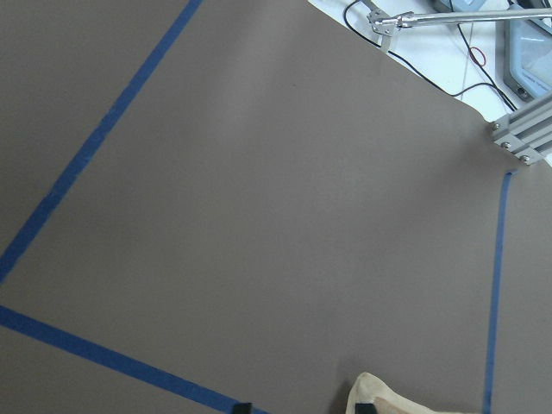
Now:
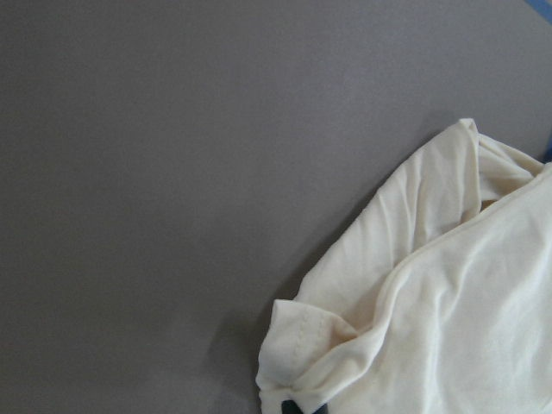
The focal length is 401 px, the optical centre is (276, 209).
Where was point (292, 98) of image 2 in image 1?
out of view
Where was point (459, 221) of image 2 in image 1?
out of view
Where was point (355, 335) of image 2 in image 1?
out of view
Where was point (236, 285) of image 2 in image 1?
out of view
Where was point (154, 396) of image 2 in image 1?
out of view
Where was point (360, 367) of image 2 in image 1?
out of view
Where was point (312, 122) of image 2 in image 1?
out of view
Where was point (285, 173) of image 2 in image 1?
out of view
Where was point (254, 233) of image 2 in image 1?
out of view
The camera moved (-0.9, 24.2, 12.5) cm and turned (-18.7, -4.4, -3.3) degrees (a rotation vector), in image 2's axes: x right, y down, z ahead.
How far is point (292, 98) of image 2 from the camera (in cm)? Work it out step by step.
Same point in image 1: out of view, so can't triangulate
Estimated depth ≈ 17.3 cm
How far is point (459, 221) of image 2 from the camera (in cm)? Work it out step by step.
Same point in image 1: out of view, so can't triangulate
Estimated depth ≈ 20.7 cm
